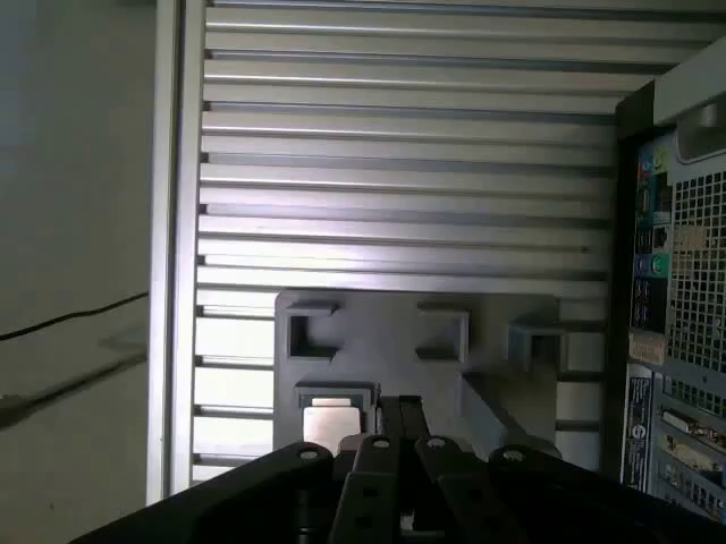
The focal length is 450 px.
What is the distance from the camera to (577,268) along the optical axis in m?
0.344

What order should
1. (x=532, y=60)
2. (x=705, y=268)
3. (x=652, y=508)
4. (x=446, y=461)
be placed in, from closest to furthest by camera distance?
(x=652, y=508) → (x=446, y=461) → (x=705, y=268) → (x=532, y=60)

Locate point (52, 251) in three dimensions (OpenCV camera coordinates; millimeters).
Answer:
(-841, -71, 1198)

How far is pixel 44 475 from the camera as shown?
1213 mm

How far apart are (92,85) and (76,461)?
1.018 m

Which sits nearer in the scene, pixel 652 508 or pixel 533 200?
pixel 652 508

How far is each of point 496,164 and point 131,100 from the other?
3.857ft

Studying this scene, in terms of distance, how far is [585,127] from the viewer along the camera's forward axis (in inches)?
13.36

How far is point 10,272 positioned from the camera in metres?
1.200

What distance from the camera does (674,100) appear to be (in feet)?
0.868

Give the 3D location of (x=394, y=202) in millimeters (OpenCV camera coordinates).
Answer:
(23, -58, 345)

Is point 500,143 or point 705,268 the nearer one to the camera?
point 705,268

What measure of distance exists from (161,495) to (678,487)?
379 millimetres

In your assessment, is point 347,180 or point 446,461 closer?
point 446,461

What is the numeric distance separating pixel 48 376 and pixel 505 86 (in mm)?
1358

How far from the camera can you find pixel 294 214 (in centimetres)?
34.8

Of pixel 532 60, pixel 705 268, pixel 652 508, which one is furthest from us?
pixel 532 60

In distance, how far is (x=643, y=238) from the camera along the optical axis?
312 mm

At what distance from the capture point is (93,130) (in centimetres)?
118.9

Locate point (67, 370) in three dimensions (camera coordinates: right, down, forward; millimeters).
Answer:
(-803, 251, 1201)

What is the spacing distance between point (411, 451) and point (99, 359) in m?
1.312

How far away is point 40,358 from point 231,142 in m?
1.200

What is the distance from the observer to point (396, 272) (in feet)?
1.140
